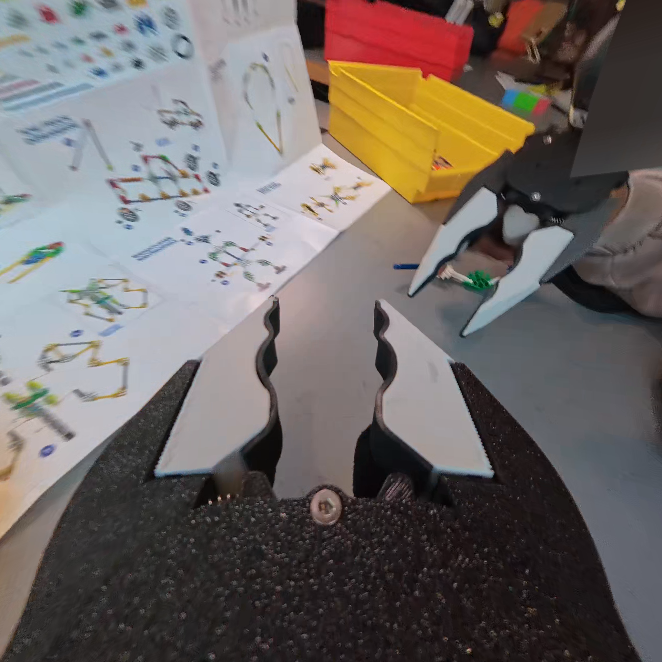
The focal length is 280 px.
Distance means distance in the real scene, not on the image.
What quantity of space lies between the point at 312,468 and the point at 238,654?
0.511 ft

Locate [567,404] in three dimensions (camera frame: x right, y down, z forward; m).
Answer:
(0.211, 0.066, 0.248)

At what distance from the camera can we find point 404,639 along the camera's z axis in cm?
3.8

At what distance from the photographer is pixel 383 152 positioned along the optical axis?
1.434ft

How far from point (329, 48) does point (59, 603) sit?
2.854 feet

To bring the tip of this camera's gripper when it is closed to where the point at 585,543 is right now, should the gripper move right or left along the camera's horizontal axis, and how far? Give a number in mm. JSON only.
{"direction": "right", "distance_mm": 47}

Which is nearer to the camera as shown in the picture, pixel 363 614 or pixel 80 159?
pixel 363 614

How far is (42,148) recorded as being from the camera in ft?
0.726

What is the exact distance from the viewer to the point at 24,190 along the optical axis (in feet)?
0.758

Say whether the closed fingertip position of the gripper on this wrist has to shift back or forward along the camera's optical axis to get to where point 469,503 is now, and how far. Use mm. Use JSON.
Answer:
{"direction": "back", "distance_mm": 96}

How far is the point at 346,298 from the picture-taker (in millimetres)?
285

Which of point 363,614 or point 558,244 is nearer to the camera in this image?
point 363,614

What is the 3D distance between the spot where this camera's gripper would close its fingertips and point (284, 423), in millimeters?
99

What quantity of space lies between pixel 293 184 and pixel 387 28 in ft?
1.435

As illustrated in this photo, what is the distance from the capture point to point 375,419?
0.076 m

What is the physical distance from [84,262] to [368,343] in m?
0.269

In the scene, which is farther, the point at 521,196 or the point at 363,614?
the point at 521,196

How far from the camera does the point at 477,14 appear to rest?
1.130 meters

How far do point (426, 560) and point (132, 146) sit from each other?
379 mm

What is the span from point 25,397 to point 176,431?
194 millimetres

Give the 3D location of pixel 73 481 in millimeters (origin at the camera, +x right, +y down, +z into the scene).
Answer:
(-149, 87, 161)

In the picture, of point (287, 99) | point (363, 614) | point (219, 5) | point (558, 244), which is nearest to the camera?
point (363, 614)

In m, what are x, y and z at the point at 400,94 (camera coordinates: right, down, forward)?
(0.139, -0.473, 0.555)

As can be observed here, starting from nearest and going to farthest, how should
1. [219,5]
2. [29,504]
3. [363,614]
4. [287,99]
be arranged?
[363,614]
[29,504]
[219,5]
[287,99]

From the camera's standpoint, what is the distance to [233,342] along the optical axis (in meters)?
0.102

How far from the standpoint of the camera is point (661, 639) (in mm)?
160

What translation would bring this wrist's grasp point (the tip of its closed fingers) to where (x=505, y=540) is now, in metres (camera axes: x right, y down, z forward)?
(0.032, 0.053, -0.102)
